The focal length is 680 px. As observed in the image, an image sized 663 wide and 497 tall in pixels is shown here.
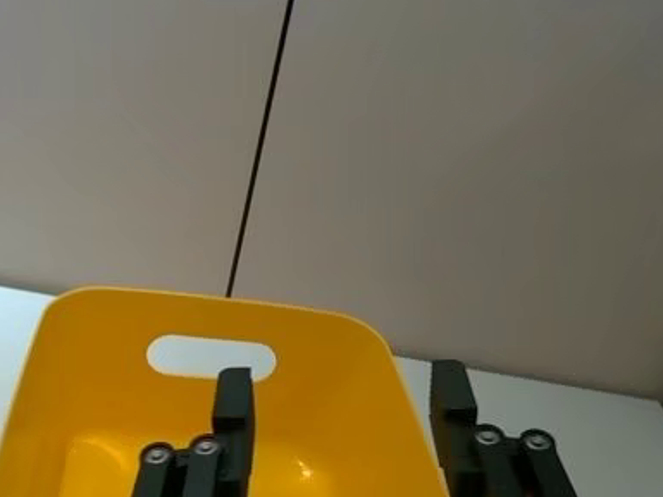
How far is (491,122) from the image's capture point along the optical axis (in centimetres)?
48.7

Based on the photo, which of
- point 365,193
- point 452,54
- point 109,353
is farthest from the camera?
point 365,193

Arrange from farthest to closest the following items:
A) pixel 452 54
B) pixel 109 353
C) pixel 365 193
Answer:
pixel 365 193, pixel 452 54, pixel 109 353

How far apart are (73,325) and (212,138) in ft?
0.576

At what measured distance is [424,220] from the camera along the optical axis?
0.533 metres

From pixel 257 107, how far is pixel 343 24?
81 millimetres

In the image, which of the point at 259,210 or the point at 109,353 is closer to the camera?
the point at 109,353

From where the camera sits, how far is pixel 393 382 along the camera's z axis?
40.1cm

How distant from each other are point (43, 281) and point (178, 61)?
221mm

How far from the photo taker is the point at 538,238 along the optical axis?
1.771 feet

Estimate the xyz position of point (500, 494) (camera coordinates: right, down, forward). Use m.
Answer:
(0.036, 0.053, 0.143)

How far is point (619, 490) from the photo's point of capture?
1.780 feet

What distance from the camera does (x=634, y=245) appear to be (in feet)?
1.778

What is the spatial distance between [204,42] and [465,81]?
0.583ft

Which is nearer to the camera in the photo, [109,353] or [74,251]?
[109,353]

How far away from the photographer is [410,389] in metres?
0.579

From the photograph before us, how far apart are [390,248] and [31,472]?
1.023ft

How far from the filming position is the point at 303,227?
0.533 meters

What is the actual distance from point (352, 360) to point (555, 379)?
27.7 centimetres

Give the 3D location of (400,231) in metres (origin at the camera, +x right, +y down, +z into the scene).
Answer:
(0.054, -0.013, 0.537)

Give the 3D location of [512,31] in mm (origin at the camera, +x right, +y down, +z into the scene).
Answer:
(117, -140, 449)

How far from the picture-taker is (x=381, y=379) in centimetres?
41.3
